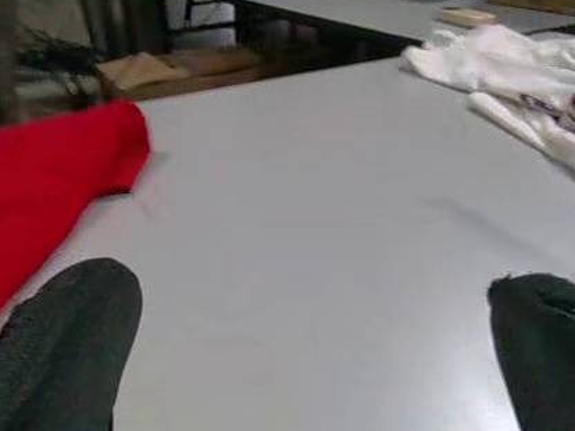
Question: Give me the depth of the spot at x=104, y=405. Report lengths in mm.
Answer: around 81 mm

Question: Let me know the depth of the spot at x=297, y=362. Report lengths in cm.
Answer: around 26.9 cm

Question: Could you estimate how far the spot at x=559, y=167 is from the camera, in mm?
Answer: around 471 mm

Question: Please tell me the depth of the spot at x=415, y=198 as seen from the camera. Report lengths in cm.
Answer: around 42.2 cm

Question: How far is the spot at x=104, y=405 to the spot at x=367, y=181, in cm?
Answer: around 38.0 cm

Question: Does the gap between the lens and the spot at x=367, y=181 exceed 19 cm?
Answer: yes

